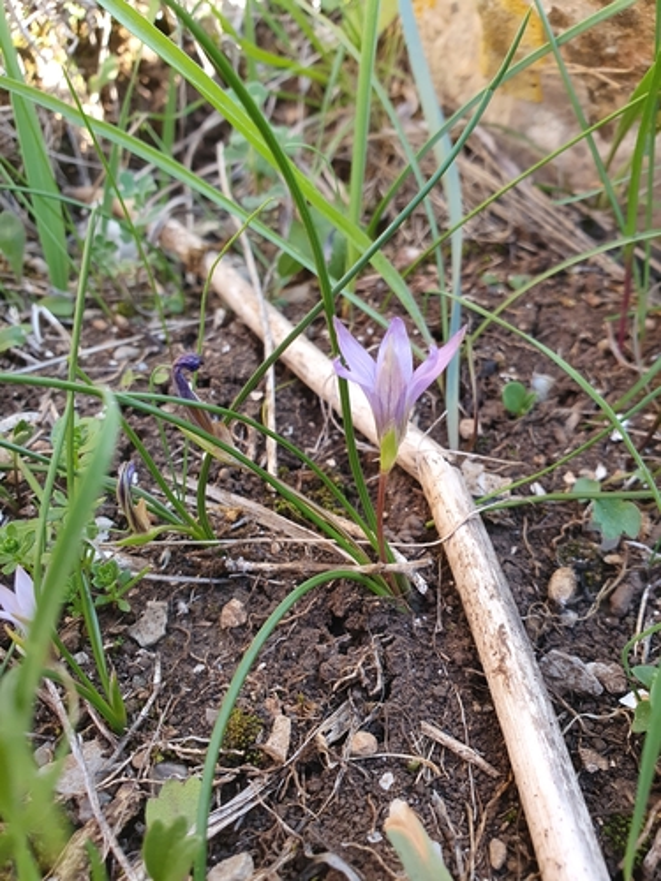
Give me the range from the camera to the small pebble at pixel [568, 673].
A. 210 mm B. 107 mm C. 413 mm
A
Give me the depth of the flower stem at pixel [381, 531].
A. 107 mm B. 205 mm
B
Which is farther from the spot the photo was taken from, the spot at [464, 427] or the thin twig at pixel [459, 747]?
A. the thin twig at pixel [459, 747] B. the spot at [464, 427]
B
